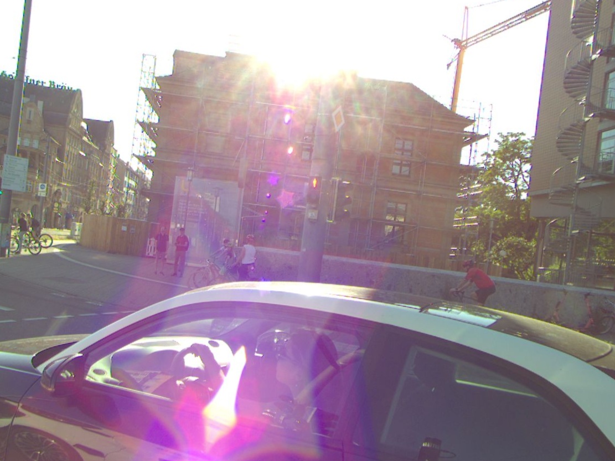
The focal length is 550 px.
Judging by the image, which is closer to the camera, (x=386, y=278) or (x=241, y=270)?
(x=241, y=270)

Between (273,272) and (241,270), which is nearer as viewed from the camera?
(241,270)

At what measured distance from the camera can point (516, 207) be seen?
67032 mm

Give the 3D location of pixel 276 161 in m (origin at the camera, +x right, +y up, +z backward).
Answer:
(-2.03, 4.18, -34.87)

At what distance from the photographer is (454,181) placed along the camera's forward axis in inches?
1462

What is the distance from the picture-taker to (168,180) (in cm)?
3471

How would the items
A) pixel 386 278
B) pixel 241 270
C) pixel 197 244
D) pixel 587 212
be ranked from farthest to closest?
pixel 587 212
pixel 197 244
pixel 386 278
pixel 241 270

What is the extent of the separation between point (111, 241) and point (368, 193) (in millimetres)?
16572

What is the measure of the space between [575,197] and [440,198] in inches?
304

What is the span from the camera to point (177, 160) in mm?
33955

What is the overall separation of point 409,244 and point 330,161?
1037 inches

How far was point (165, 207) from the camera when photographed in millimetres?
34618

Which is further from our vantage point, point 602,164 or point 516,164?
point 516,164

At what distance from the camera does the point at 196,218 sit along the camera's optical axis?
2611 centimetres

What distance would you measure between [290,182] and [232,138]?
4.61 meters

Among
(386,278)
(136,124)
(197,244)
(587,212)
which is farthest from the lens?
(587,212)

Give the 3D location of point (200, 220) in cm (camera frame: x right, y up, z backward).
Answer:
(-522, 48, -2613)

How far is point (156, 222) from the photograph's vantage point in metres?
34.5

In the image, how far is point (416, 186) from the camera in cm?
3678

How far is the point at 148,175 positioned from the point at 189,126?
13.6ft

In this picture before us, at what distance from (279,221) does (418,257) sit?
8583mm

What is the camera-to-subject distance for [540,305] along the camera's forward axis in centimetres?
1838

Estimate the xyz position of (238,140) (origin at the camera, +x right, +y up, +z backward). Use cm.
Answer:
(-453, 559, -3535)
